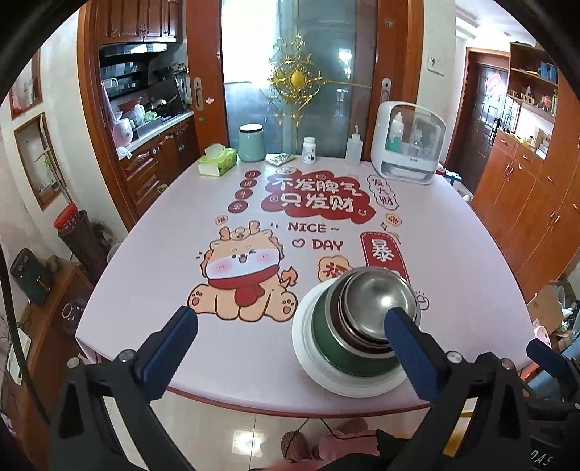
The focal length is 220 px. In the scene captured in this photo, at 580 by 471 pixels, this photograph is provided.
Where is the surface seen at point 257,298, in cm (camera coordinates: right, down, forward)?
(-5.8, 9.8, 40.4)

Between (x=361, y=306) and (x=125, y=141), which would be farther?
(x=125, y=141)

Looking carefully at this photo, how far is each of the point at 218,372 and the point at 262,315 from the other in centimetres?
12.9

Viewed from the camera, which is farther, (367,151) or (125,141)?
(125,141)

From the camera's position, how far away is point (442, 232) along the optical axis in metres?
0.547

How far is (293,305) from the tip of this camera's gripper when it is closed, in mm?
275

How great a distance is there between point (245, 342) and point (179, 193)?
56.1cm

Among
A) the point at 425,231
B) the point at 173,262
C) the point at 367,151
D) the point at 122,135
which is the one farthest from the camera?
the point at 122,135

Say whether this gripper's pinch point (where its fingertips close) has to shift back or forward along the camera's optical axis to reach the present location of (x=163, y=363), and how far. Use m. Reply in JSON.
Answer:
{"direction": "back", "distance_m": 0.062}

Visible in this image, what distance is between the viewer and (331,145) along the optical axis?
2.920 ft

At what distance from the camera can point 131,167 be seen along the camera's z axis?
1.223 metres

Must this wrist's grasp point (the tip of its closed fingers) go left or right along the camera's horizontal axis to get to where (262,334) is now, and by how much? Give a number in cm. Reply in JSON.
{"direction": "left", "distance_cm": 4.4}

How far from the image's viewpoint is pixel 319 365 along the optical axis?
295mm

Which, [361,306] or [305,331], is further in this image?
[305,331]

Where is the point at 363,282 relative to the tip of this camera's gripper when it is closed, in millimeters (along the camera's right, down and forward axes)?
(109, 18, 178)

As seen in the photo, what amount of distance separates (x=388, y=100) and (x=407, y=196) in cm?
41.5

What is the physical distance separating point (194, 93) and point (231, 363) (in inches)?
39.45

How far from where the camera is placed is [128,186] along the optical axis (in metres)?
1.188

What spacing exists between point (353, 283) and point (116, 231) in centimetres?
169.2

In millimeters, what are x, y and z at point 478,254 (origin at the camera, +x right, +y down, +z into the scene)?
(562, 26, 483)

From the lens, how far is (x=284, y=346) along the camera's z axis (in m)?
0.339

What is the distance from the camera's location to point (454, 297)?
1.280ft

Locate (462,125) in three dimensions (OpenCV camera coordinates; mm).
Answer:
(2539, -1760, 2136)

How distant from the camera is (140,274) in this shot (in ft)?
1.421

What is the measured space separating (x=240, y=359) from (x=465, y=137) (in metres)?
3.739

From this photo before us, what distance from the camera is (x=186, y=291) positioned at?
1.345 feet

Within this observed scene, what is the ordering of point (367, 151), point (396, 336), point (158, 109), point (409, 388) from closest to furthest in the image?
point (396, 336), point (409, 388), point (367, 151), point (158, 109)
